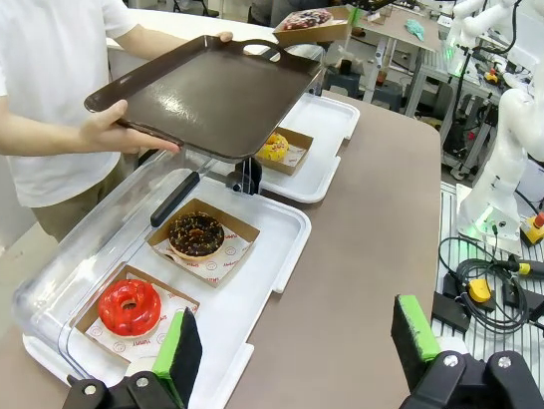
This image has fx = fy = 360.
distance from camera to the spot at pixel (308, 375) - 18.3 inches
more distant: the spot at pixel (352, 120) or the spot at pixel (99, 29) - The spot at pixel (352, 120)
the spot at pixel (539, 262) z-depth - 32.2 inches
